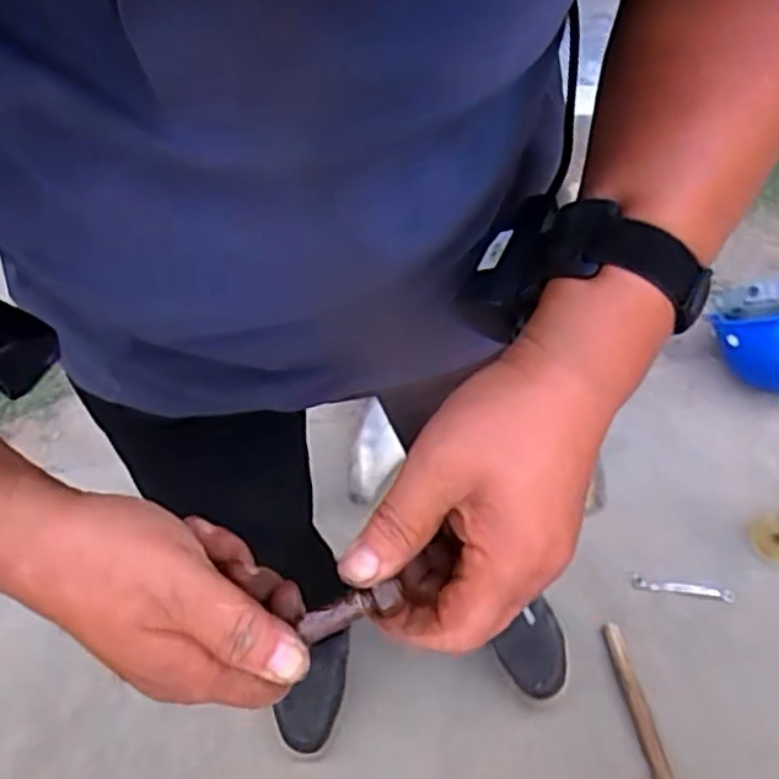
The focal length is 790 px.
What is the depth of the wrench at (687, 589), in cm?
117.1
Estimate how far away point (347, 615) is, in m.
0.314
